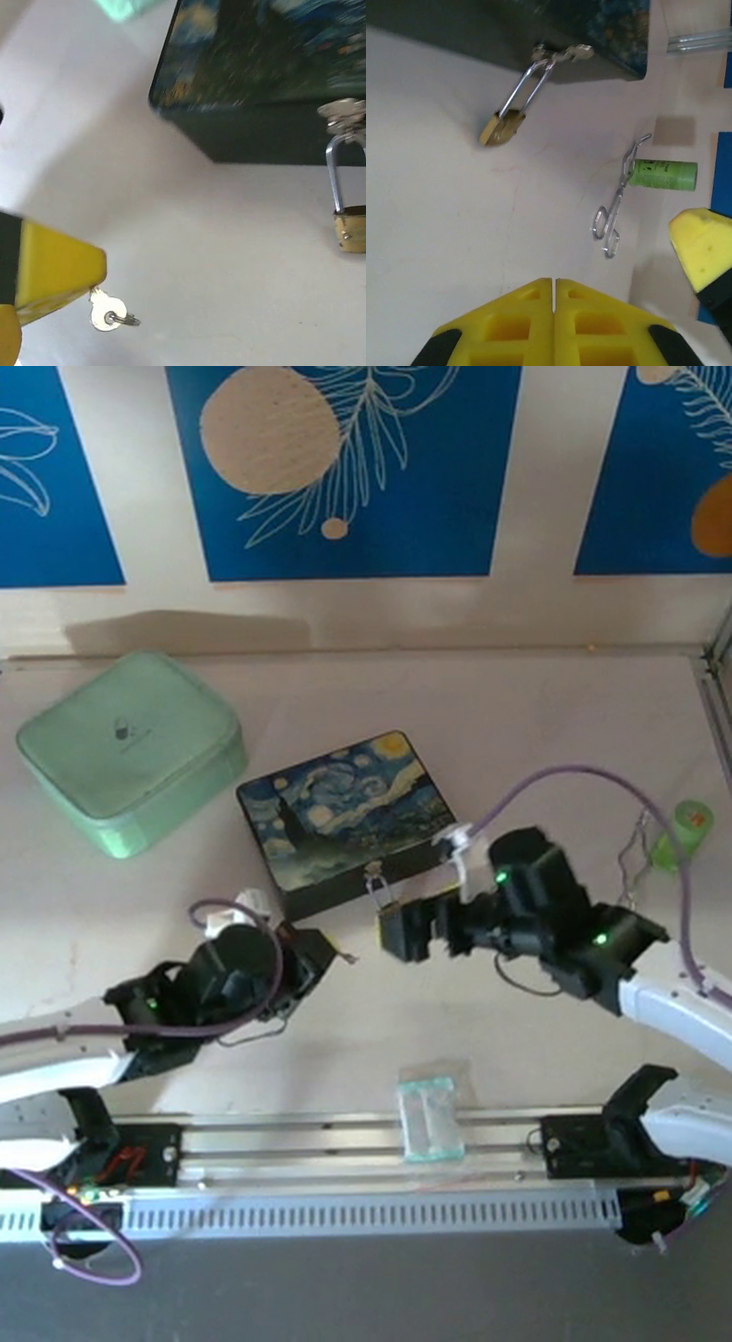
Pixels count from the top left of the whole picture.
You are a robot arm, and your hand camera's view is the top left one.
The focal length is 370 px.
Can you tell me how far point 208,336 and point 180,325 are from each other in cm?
2.5

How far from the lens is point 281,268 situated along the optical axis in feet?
0.790

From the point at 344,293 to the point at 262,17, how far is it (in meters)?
0.172

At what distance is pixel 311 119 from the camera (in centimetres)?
19.4

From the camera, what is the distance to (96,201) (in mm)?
362

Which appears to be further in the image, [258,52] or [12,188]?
[12,188]

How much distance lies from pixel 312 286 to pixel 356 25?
15.2 cm

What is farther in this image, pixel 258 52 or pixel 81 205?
pixel 81 205

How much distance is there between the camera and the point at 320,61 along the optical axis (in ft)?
0.601

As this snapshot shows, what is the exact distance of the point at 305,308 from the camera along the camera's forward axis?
0.732ft

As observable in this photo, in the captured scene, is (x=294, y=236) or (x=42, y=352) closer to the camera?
(x=294, y=236)

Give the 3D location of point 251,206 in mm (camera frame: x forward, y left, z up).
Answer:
(269, -51, -17)

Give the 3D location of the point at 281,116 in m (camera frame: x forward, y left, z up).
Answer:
(0.198, -0.054, 0.036)

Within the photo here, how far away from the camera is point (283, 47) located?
0.653 ft

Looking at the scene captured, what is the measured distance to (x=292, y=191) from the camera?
0.256 meters

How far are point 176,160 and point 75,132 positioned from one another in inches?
6.19

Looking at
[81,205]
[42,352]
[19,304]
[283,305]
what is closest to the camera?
[19,304]

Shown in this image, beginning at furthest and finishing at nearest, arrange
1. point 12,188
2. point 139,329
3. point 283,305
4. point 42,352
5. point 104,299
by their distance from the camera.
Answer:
point 12,188 → point 42,352 → point 139,329 → point 283,305 → point 104,299

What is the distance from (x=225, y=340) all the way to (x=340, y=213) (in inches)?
4.50

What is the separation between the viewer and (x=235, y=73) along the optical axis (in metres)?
0.211

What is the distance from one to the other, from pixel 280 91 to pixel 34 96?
0.413 metres

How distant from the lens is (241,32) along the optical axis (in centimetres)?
22.0

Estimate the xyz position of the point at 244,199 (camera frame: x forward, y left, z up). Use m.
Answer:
(0.274, -0.047, -0.013)
